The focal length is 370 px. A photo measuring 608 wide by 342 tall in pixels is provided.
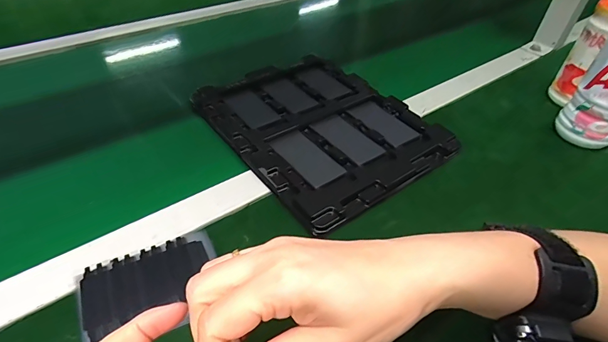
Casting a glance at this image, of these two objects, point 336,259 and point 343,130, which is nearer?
point 336,259

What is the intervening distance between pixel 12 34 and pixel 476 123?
875 millimetres

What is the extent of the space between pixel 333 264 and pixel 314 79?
407mm

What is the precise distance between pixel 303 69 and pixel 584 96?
37.4 cm

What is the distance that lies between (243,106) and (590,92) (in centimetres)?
43.6

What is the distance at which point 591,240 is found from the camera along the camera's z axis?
0.826ft

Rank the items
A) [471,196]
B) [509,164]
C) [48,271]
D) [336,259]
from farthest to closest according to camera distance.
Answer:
[509,164] → [471,196] → [48,271] → [336,259]

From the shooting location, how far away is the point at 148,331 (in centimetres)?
18.5

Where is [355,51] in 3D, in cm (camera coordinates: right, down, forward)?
(17.2, -39.9, 121.6)

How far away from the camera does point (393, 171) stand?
0.388 meters

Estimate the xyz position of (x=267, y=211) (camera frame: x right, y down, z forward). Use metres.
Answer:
(-0.036, 0.040, 0.361)

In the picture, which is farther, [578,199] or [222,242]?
[578,199]

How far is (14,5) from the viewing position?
2.384 ft

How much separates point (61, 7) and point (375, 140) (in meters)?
0.758

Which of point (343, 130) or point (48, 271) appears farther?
point (343, 130)

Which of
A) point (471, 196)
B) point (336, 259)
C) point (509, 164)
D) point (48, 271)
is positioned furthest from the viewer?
point (509, 164)

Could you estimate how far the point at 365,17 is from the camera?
1111 mm

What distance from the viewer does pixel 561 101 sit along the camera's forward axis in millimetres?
560

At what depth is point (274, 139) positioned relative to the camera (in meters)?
0.424

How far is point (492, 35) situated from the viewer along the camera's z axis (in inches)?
37.35

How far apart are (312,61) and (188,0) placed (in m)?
0.447

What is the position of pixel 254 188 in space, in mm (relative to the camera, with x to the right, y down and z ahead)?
(-52, 18, 382)

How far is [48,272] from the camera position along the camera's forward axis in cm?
30.2
